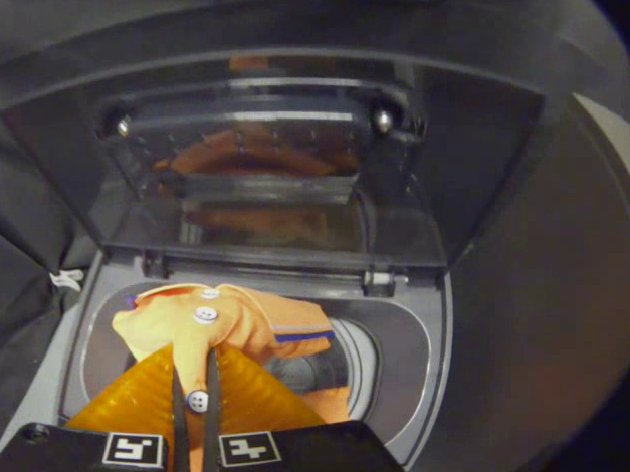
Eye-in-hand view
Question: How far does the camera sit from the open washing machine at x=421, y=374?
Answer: 0.261 m.

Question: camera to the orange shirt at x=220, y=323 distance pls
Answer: 0.142 m.

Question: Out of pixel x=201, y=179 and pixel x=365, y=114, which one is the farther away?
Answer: Pixel x=201, y=179.

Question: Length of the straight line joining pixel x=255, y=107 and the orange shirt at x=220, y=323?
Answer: 0.123 m.

